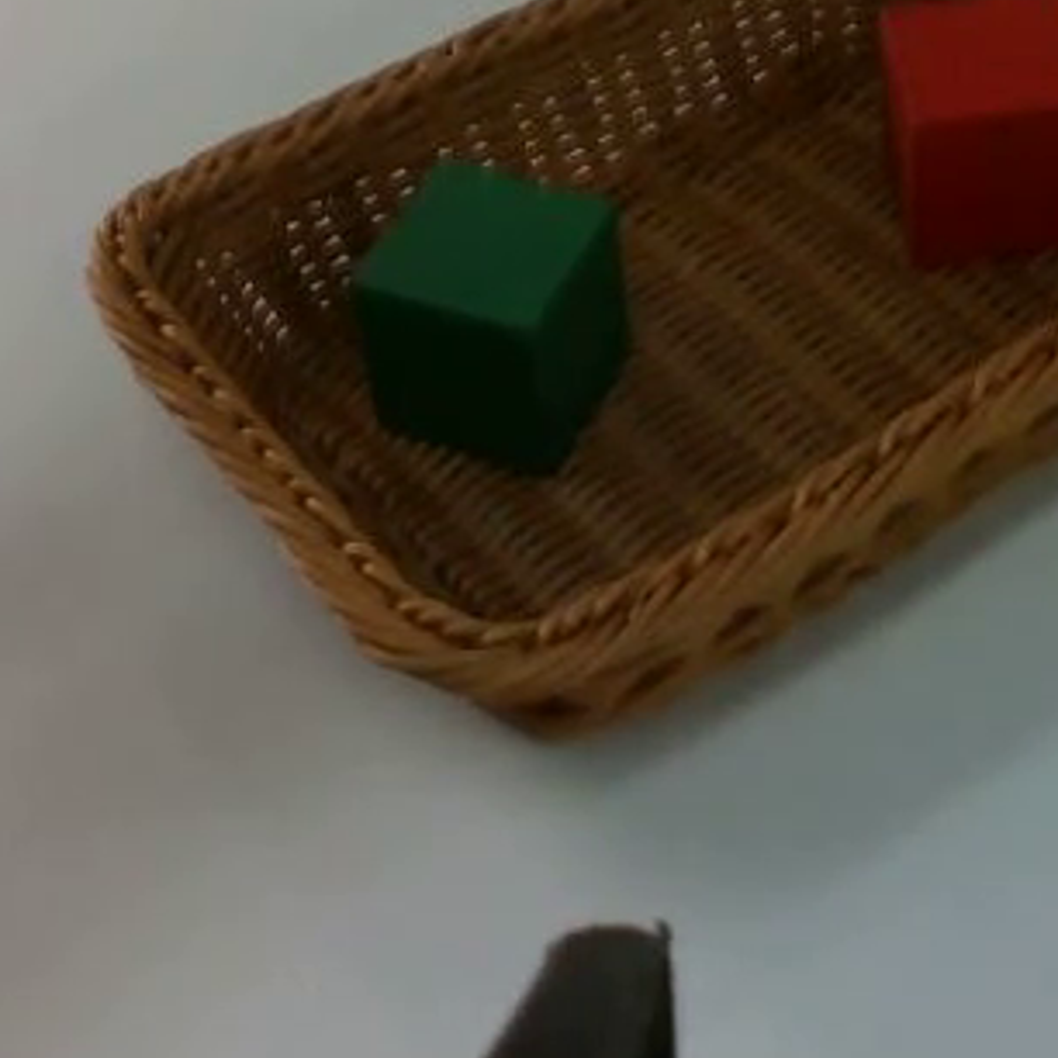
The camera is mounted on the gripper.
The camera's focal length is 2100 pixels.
How wide is the green cube at (x=492, y=288), so I know how far to open the claw?
Answer:
Approximately 0.071 m
Please tell me the depth of the wicker basket as seen from the camera.
Answer:
Approximately 0.533 m
